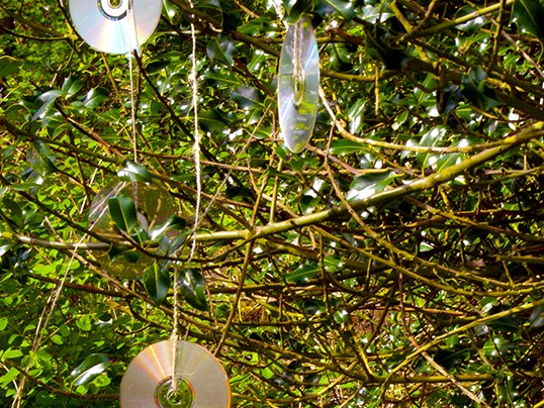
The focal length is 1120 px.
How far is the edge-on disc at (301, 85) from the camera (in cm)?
134.9
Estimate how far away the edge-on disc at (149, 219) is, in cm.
179.8
